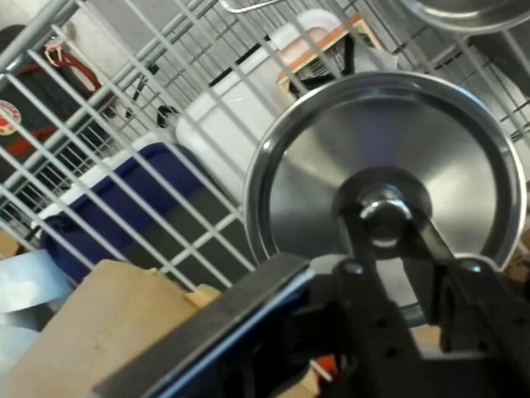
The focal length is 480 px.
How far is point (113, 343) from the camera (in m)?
0.270
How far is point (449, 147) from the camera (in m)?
0.188
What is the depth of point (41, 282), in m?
0.293
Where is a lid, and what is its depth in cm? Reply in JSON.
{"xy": [390, 131], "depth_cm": 18.6}
